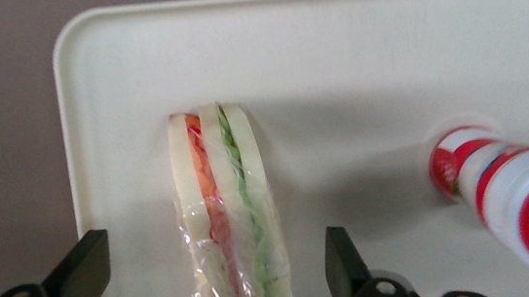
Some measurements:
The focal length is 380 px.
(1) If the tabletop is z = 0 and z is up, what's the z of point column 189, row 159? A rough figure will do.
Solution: About 0.03 meters.
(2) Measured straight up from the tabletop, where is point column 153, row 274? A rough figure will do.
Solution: About 0.00 meters.
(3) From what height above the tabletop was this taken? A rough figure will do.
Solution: About 0.24 meters.
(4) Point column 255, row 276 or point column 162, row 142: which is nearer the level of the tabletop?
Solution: Point column 162, row 142.
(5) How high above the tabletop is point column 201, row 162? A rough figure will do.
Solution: About 0.04 meters.
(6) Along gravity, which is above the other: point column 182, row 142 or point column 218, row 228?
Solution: Point column 218, row 228.
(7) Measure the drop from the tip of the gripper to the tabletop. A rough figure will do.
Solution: About 0.09 meters.
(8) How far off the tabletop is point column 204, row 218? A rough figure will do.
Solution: About 0.06 meters.
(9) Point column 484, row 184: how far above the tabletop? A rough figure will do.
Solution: About 0.06 meters.
